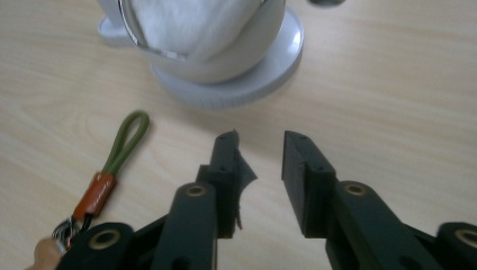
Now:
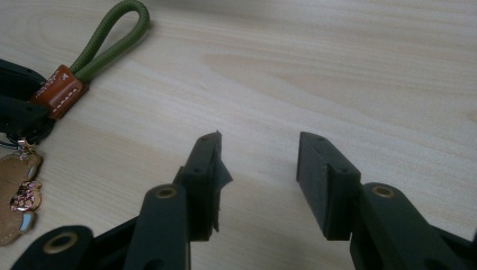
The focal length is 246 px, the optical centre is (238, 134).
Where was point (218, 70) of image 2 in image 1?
hidden
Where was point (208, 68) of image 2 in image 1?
hidden
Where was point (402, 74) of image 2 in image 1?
hidden
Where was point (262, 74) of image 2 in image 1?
[260, 195]
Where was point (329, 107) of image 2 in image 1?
hidden
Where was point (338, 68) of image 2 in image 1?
hidden
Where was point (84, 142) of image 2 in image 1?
hidden
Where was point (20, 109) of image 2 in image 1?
moved
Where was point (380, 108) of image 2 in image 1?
hidden
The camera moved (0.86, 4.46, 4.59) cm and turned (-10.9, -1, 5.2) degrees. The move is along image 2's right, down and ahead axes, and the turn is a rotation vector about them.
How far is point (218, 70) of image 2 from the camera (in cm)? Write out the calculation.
In image 1: hidden, so can't triangulate
Estimated depth ≈ 15.4 cm
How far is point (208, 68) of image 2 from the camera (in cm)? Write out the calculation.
In image 1: hidden, so can't triangulate
Estimated depth ≈ 15.6 cm
